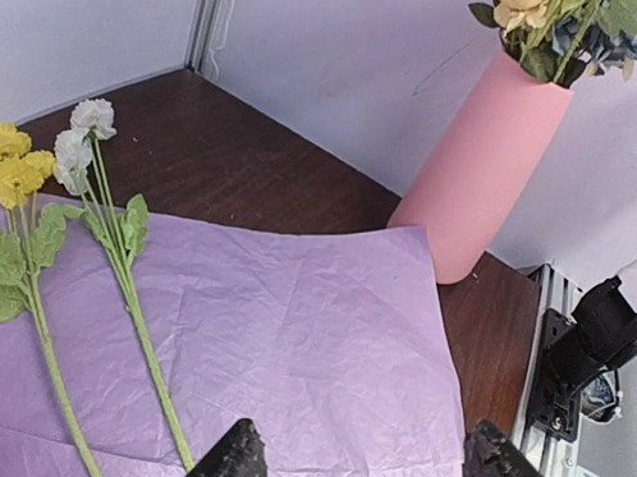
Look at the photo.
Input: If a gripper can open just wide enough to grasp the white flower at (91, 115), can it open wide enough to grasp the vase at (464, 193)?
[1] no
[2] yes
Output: [1]
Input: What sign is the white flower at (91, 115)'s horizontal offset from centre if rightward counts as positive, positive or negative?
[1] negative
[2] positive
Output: [1]
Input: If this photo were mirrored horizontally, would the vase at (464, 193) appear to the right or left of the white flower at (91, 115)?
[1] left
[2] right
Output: [1]
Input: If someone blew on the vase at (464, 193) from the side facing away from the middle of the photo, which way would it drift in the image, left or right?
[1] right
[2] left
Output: [2]
